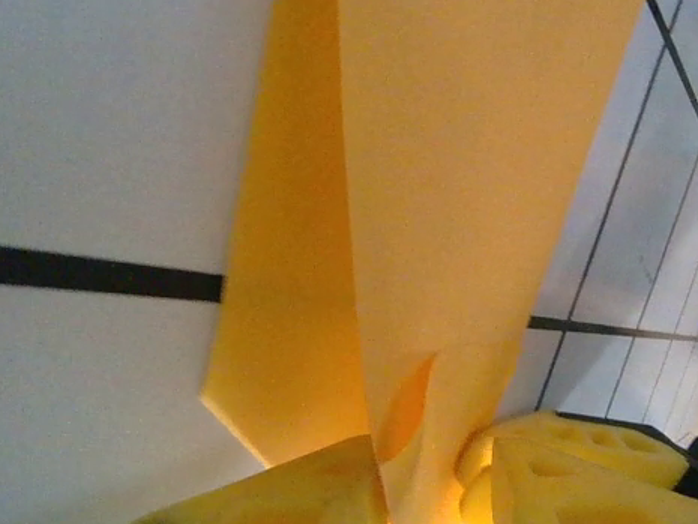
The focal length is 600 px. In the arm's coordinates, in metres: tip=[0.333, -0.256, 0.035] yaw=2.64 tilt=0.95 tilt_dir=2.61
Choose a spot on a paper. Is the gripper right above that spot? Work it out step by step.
Paper: at (448, 170)
Going straight down, the gripper lands at: (332, 405)
Error right in the image ≈ 0.033 m
Error up in the image ≈ 0.035 m
Image right, in the arm's axes = (cos(yaw), sin(yaw)) = (cos(2.64), sin(2.64)) = (-0.877, 0.481)
Image up, in the arm's axes = (-sin(yaw), cos(yaw)) = (-0.481, -0.877)
Move = error right × image right + error up × image up = 0.033 × (-0.877, 0.481) + 0.035 × (-0.481, -0.877) = (-0.046, -0.015) m
Target = tip + move = (0.333, -0.256) + (-0.046, -0.015) = (0.287, -0.271) m
Distance to move = √((-0.046)² + (-0.015)²) = 0.048 m
Lined up (within 0.02 m)? 0.048 ≥ 0.02, so no
